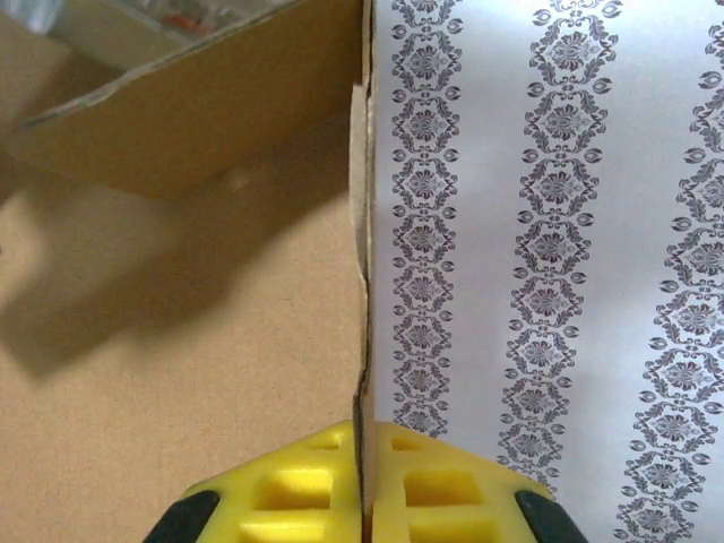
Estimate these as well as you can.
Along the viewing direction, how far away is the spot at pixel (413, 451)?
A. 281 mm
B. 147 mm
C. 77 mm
C
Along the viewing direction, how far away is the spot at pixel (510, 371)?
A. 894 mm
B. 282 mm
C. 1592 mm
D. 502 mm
D
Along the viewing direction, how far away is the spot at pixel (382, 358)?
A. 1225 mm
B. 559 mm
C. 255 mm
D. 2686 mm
B
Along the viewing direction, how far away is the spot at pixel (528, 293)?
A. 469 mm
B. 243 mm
A
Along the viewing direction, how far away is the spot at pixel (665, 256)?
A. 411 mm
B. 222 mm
A
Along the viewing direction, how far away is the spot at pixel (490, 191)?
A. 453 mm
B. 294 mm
A
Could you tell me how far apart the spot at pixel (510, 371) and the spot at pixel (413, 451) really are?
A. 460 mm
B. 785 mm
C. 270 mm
A
